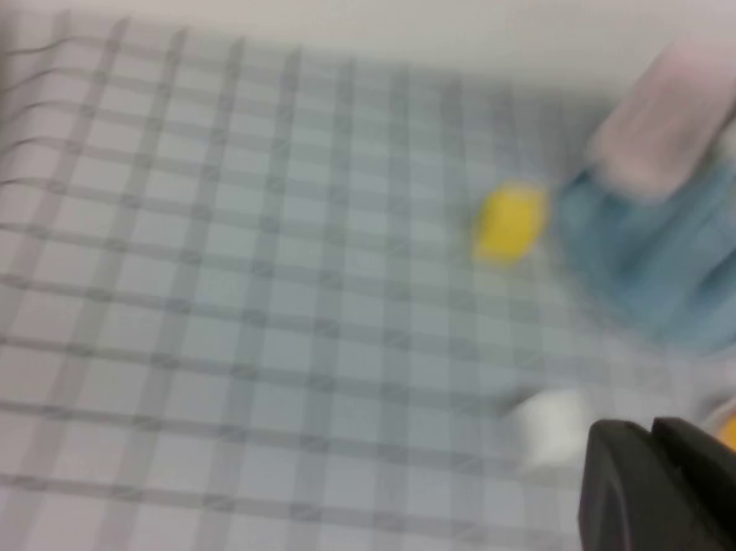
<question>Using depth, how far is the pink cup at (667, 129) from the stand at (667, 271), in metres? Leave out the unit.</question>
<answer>0.137</answer>
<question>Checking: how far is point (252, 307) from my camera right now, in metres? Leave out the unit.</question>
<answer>0.552</answer>
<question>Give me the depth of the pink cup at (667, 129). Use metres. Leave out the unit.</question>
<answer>0.565</answer>
